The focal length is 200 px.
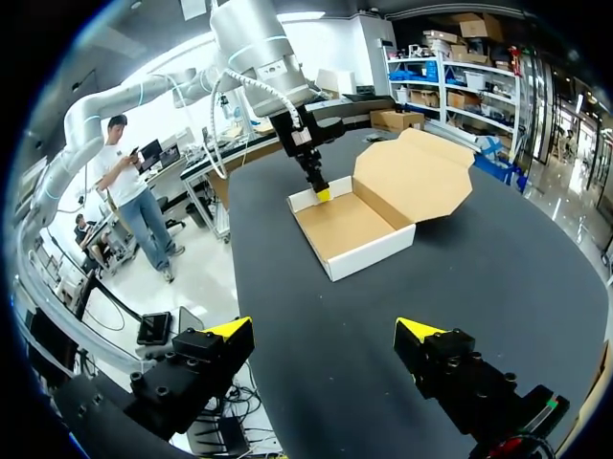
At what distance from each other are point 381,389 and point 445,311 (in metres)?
0.13

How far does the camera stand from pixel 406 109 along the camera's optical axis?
1.75 meters

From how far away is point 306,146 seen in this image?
0.985ft

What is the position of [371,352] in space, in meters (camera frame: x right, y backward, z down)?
(0.057, -0.201, 0.122)

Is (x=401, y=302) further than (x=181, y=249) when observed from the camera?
No

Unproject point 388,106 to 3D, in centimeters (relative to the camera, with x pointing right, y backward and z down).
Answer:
(78.5, -185.4, -161.9)

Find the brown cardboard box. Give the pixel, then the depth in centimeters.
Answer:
(346, 224), 36.4 centimeters

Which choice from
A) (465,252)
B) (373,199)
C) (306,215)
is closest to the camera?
(465,252)

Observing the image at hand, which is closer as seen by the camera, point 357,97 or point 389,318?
point 389,318

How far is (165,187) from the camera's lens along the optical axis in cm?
251.1

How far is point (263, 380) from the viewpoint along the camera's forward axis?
0.20 metres

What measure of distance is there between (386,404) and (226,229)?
5.712ft

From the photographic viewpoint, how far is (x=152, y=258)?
136.7 cm

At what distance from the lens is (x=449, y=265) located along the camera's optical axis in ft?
0.85

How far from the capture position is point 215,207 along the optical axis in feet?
7.09

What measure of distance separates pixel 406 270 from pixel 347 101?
113.52 inches

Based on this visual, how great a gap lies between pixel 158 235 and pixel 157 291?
1.812 ft

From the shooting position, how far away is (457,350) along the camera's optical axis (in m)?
0.06
